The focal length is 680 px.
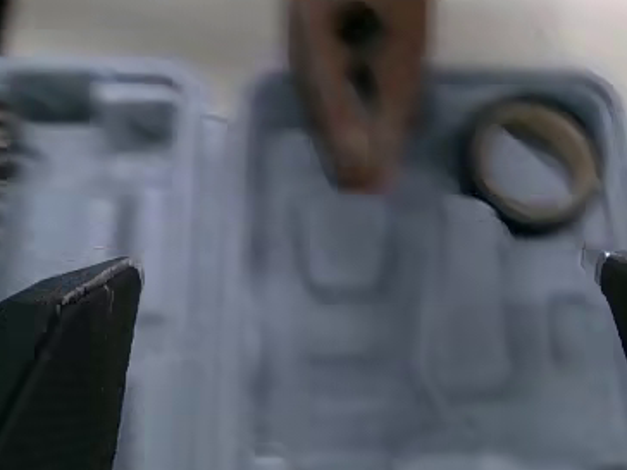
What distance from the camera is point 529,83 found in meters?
0.21

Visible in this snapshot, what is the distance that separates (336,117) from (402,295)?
0.316 ft

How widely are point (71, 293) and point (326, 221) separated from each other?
0.13m

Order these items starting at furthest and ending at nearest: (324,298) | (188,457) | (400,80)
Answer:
1. (324,298)
2. (188,457)
3. (400,80)

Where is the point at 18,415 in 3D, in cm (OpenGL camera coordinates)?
(-2.7, -1.6, -6.1)

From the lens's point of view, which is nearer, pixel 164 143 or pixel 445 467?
pixel 445 467

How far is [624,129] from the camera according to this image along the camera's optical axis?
0.685 ft

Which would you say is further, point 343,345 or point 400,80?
point 343,345

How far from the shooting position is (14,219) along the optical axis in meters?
0.20

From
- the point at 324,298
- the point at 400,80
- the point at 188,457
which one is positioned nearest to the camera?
the point at 400,80

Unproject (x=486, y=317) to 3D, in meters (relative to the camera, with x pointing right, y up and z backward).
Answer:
(0.050, -0.024, -0.194)

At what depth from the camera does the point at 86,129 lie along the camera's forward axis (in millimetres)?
211

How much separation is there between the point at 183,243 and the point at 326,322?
4.6 cm

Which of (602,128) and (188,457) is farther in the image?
(602,128)

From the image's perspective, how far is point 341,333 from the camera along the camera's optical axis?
192 millimetres

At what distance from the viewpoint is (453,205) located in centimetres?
20.5

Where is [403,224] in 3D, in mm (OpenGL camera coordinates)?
(27, 3, -203)

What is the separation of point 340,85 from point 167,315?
0.10m

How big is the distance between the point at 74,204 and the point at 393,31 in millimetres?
124

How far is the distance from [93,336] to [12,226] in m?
0.14

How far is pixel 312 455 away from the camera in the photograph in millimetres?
180

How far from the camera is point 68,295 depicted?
0.08 metres

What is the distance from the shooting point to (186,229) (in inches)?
7.50
